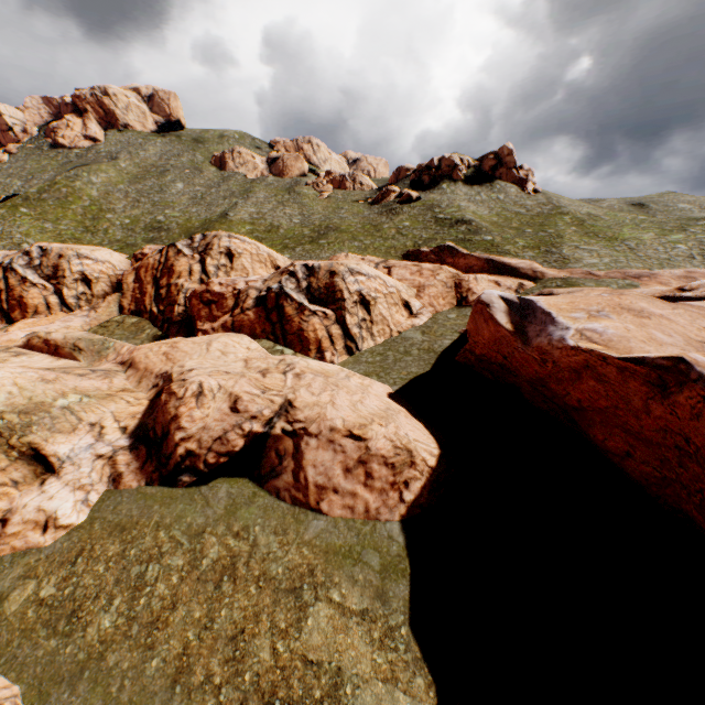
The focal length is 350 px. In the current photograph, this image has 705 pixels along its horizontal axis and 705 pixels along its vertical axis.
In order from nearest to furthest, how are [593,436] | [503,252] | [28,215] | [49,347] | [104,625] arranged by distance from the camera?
[104,625] → [593,436] → [49,347] → [503,252] → [28,215]

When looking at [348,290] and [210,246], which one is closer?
[348,290]

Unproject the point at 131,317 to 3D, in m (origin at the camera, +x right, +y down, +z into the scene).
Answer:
(-21.54, -3.38, 34.38)

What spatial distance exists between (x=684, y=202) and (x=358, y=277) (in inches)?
3002

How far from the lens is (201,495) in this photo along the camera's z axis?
52.1 ft

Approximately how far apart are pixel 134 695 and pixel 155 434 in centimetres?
988

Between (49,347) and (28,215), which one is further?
(28,215)

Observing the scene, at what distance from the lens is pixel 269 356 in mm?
23766

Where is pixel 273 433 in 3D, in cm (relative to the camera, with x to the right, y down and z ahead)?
(-371, 381, 1661)

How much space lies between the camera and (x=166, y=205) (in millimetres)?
69500

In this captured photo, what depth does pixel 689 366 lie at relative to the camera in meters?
10.1

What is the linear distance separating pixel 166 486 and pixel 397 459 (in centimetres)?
1067

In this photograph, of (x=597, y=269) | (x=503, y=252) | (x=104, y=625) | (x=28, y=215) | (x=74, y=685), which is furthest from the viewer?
(x=28, y=215)

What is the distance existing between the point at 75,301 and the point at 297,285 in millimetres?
25841

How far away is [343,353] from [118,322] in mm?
23104

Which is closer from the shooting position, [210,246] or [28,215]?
[210,246]

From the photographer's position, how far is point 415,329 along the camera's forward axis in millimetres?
29312

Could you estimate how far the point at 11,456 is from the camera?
1560 cm

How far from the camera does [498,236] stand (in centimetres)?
4803

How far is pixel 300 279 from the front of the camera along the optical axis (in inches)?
1121

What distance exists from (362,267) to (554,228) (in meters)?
34.8

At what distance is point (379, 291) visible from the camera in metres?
29.0

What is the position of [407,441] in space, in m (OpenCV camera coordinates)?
(2.42, 3.93, 15.62)
